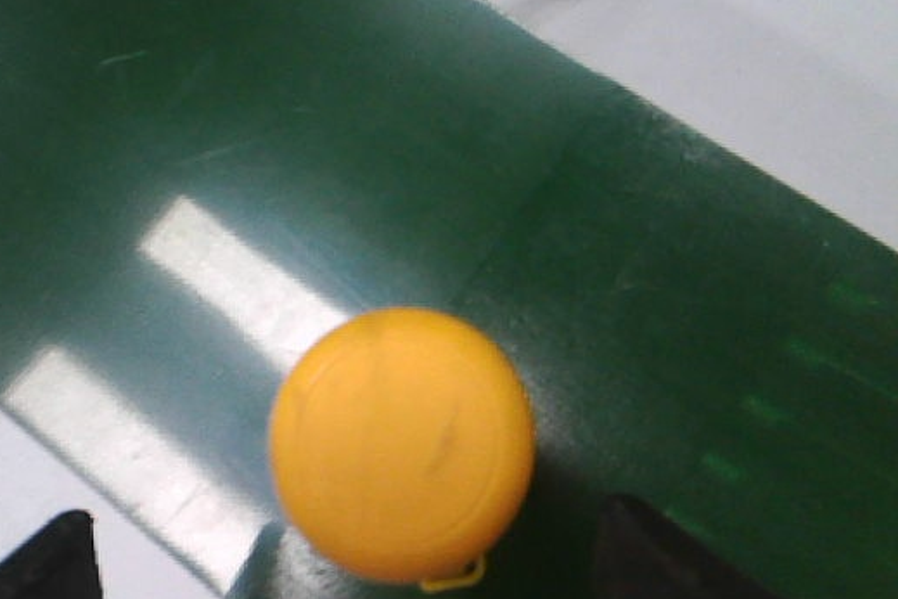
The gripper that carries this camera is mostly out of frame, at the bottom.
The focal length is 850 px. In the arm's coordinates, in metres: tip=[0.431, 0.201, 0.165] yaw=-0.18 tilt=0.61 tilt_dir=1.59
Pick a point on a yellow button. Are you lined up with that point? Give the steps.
Yellow button: at (404, 430)
Where the gripper would land, going straight down: (366, 569)
Gap right in the image ≈ 0.006 m
Gap up in the image ≈ 0.018 m
Image right, in the arm's axes = (cos(yaw), sin(yaw)) = (cos(-0.18), sin(-0.18)) = (0.984, -0.179)
Image up, in the arm's axes = (-sin(yaw), cos(yaw)) = (0.179, 0.984)
Move = gap right × image right + gap up × image up = 0.006 × (0.984, -0.179) + 0.018 × (0.179, 0.984) = (0.009, 0.017) m
Goal = tip + move = (0.431, 0.201) + (0.009, 0.017) = (0.440, 0.218) m
Distance to move = √(0.009² + 0.017²) = 0.019 m
Lined up (within 0.02 m)? 0.019 < 0.02, so yes
